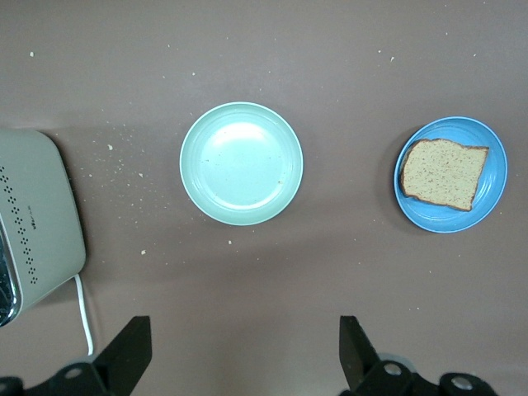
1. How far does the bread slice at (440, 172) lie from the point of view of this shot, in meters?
Its depth is about 0.54 m.
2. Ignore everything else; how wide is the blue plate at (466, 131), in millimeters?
roughly 191 mm
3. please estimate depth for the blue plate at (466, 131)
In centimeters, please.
55 cm from the camera.
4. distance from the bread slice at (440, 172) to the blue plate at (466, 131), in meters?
About 0.09 m.
